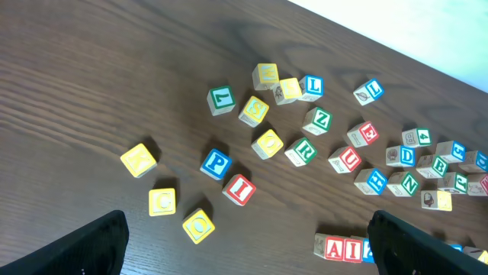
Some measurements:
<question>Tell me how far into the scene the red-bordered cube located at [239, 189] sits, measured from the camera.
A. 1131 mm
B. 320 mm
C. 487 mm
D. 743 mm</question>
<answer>B</answer>
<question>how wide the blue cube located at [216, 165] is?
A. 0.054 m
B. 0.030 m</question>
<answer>B</answer>
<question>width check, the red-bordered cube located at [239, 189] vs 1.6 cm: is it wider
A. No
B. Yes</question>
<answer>B</answer>
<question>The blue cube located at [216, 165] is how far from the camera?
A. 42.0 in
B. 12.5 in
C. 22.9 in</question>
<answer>B</answer>
